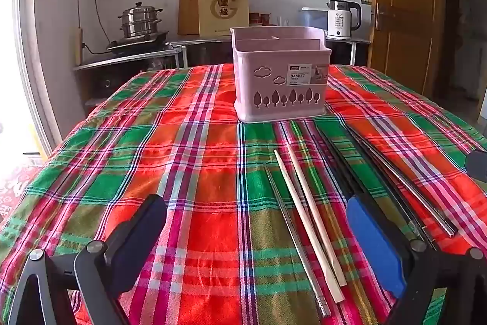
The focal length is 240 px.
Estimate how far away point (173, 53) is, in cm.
119.3
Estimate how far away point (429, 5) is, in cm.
124.6
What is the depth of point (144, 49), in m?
1.191
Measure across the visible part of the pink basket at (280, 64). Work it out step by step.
Actual size ≈ 14.6 cm
Edge pixels: (234, 75), (328, 70)
Size in the image = √((328 - 234)² + (75 - 70)²) = 94 px
